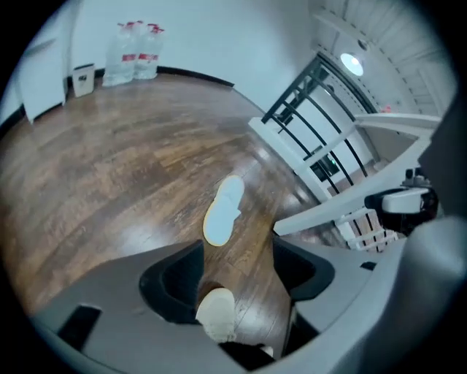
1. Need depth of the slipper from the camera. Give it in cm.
The slipper sits about 41.9cm away.
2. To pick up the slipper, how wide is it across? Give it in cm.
Just about 12.0cm.
